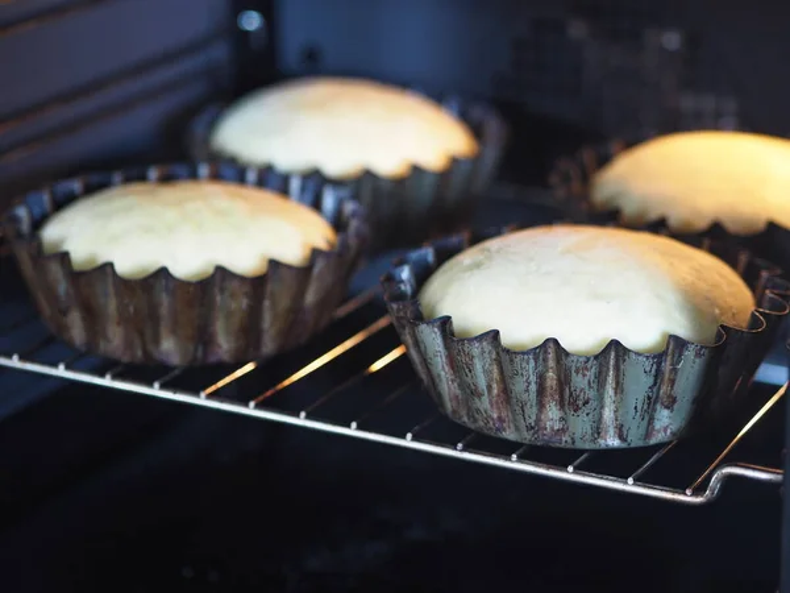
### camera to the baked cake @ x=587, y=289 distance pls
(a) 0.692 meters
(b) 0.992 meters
(a)

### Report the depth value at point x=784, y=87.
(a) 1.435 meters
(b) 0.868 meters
(b)

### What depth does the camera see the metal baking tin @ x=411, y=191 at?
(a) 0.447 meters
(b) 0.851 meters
(b)

